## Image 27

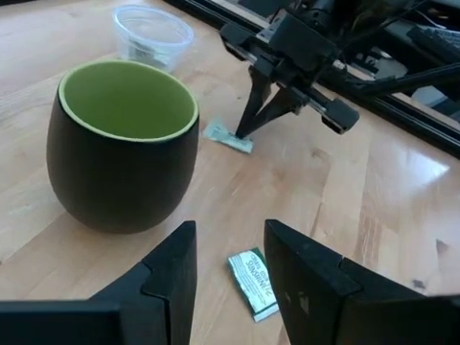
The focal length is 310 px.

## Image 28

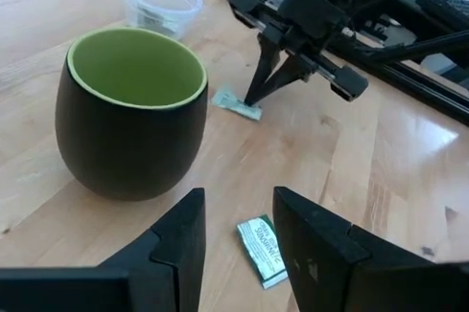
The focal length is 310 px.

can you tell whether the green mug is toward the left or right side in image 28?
left
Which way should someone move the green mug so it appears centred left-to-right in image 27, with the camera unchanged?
right
